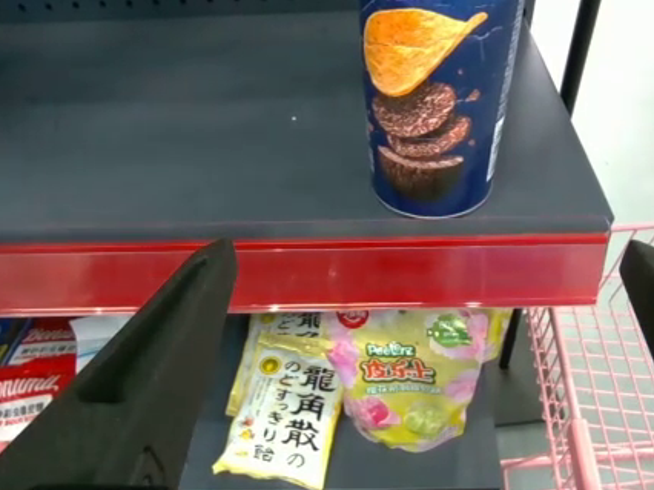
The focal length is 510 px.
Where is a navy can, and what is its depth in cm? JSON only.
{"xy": [439, 40], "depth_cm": 19.9}
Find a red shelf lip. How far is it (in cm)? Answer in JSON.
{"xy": [470, 271], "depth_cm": 26.9}
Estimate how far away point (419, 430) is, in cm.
58.2
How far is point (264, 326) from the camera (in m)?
0.71
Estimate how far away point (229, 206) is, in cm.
27.9
